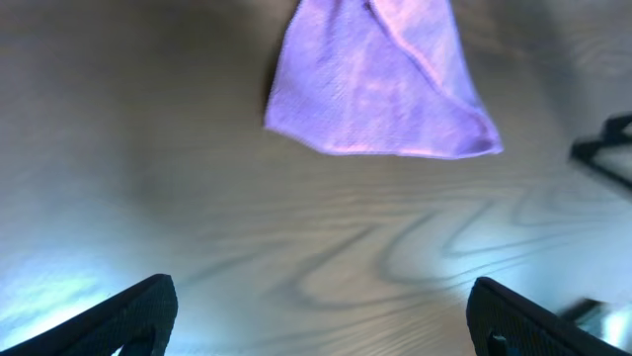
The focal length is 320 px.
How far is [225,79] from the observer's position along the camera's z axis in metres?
0.23

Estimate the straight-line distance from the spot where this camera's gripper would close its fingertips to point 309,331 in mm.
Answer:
204

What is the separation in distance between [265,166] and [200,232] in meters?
0.07

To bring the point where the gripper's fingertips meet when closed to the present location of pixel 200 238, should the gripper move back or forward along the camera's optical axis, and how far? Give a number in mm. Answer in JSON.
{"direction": "forward", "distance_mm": 131}

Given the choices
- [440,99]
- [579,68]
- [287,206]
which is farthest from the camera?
[579,68]

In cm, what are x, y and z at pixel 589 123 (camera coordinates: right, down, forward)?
(46.2, -9.5, 54.1)

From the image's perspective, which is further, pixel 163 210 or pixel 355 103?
pixel 355 103

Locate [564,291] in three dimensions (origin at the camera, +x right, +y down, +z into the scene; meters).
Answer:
(0.394, 0.181, 0.509)

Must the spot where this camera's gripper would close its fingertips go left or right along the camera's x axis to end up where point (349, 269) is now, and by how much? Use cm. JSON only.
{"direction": "right", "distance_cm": 2.9}

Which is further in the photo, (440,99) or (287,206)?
(440,99)

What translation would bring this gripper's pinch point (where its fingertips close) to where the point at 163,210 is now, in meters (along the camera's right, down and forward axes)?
(-0.103, -0.013, 0.119)

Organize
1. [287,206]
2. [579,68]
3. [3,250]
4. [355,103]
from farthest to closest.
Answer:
[579,68] → [355,103] → [287,206] → [3,250]

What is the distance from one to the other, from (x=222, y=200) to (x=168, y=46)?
0.11m

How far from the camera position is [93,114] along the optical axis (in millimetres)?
194

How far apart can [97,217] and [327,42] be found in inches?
8.34

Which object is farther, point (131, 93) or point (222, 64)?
point (222, 64)

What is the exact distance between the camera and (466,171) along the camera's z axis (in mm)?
378

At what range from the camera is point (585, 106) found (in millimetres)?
534

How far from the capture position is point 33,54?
0.588 ft

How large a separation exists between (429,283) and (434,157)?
13.7 centimetres

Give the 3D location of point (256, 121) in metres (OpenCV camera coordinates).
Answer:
(-0.048, -0.044, 0.246)

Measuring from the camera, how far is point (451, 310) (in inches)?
14.53

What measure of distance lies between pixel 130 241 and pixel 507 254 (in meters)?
0.43

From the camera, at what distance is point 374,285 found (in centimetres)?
31.0

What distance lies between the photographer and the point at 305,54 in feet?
0.85

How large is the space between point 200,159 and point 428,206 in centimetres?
23.8

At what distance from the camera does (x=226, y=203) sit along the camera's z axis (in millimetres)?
236
